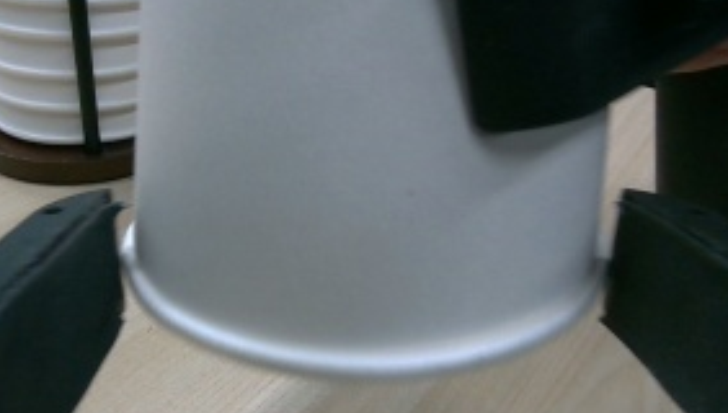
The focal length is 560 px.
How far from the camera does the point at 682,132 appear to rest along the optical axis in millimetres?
155

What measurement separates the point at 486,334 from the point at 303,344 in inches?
1.01

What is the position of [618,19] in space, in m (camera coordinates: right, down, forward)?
(0.028, -0.021, 0.063)

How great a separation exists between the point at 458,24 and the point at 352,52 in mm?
13

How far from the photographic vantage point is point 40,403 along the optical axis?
0.067 meters

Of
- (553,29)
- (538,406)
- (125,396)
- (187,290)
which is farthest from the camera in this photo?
(538,406)

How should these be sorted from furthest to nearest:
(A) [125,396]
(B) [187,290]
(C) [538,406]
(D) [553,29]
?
(C) [538,406], (A) [125,396], (B) [187,290], (D) [553,29]

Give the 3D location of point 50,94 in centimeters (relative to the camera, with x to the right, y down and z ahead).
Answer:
(-12.9, -4.6, 21.7)

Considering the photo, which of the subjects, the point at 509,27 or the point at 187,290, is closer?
the point at 509,27

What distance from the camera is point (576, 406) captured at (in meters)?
0.185

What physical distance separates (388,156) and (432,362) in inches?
1.15

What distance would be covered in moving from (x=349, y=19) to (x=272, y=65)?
1.1cm

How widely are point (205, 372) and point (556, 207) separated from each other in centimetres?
12.7

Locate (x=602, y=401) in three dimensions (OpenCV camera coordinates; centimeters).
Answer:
(7.5, 6.2, 18.8)

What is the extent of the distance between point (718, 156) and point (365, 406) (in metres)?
0.120

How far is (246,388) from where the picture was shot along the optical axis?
169 mm

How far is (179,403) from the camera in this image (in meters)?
0.161

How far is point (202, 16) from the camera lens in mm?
70

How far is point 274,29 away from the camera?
2.60 inches

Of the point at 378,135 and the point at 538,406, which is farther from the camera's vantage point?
the point at 538,406

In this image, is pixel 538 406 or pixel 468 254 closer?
pixel 468 254

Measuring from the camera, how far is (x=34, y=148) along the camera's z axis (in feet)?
0.751

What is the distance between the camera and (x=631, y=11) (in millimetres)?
64
